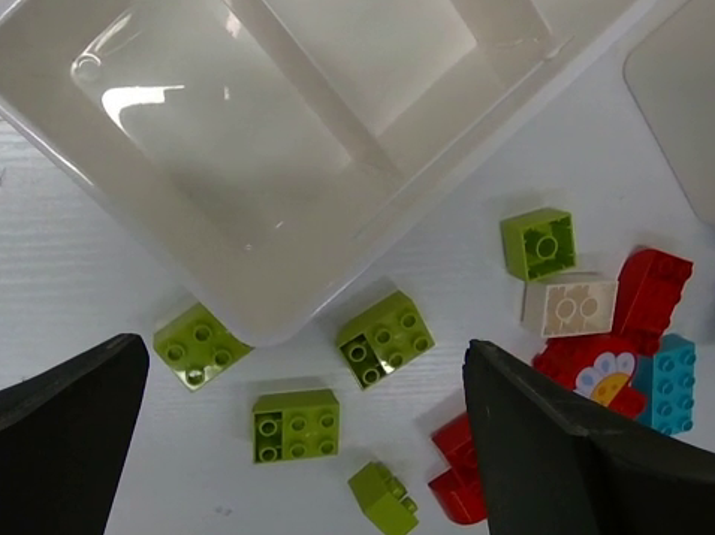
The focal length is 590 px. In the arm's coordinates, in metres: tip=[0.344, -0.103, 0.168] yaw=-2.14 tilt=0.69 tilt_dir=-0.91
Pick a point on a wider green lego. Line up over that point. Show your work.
Wider green lego: at (386, 336)
Where the gripper would land: (234, 257)
Offset right in the picture ≈ 0.079 m
Offset up in the picture ≈ -0.047 m
Picture right, in the arm's axes = (cos(yaw), sin(yaw)) = (cos(-2.14), sin(-2.14)) = (-0.539, -0.842)
Picture up, in the arm's axes = (-sin(yaw), cos(yaw)) = (0.842, -0.539)
Move = offset right × picture right + offset up × picture up = 0.079 × (-0.539, -0.842) + (-0.047) × (0.842, -0.539) = (-0.082, -0.041) m
Goal = tip + move = (0.344, -0.103) + (-0.082, -0.041) = (0.262, -0.144) m
Length of the move = √((-0.082)² + (-0.041)²) = 0.092 m
Lined up already (within 0.02 m)? 0.092 ≥ 0.02, so no
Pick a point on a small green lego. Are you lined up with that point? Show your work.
Small green lego: at (196, 347)
Where the gripper would land: (234, 257)
Offset right in the picture ≈ -0.019 m
Offset up in the picture ≈ -0.044 m
Picture right, in the arm's axes = (cos(yaw), sin(yaw)) = (cos(-2.14), sin(-2.14)) = (-0.539, -0.842)
Picture up, in the arm's axes = (-sin(yaw), cos(yaw)) = (0.842, -0.539)
Move = offset right × picture right + offset up × picture up = -0.019 × (-0.539, -0.842) + (-0.044) × (0.842, -0.539) = (-0.027, 0.040) m
Goal = tip + move = (0.344, -0.103) + (-0.027, 0.040) = (0.317, -0.063) m
Length of the move = √((-0.027)² + 0.040²) = 0.048 m
Lined up (within 0.02 m)? 0.048 ≥ 0.02, so no
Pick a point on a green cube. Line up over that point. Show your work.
Green cube: at (539, 236)
Where the gripper would land: (234, 257)
Offset right in the picture ≈ 0.164 m
Offset up in the picture ≈ 0.004 m
Picture right, in the arm's axes = (cos(yaw), sin(yaw)) = (cos(-2.14), sin(-2.14)) = (-0.539, -0.842)
Picture up, in the arm's axes = (-sin(yaw), cos(yaw)) = (0.842, -0.539)
Move = offset right × picture right + offset up × picture up = 0.164 × (-0.539, -0.842) + 0.004 × (0.842, -0.539) = (-0.085, -0.140) m
Goal = tip + move = (0.344, -0.103) + (-0.085, -0.140) = (0.259, -0.243) m
Length of the move = √((-0.085)² + (-0.140)²) = 0.164 m
Lined up already (within 0.02 m)? 0.164 ≥ 0.02, so no
